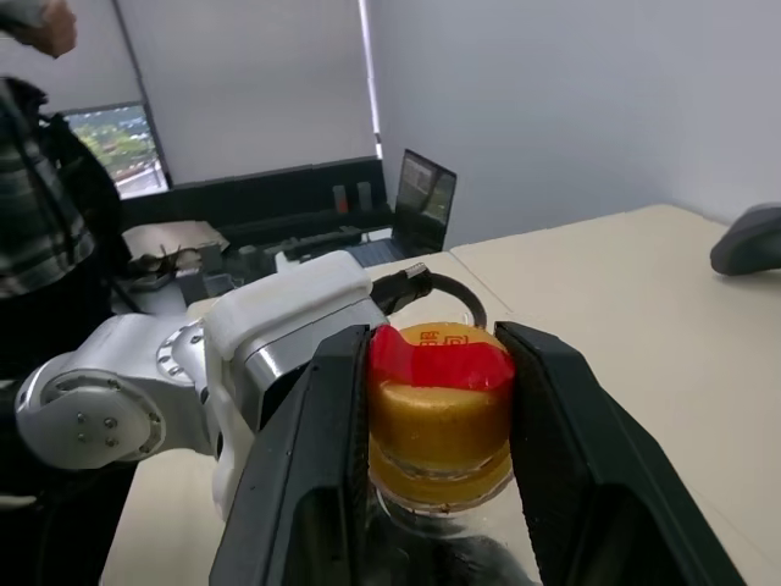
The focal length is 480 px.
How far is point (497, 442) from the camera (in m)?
0.085
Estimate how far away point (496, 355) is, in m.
0.088
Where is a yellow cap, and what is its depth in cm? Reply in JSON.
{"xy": [441, 421], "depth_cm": 7.9}
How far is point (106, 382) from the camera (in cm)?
20.6
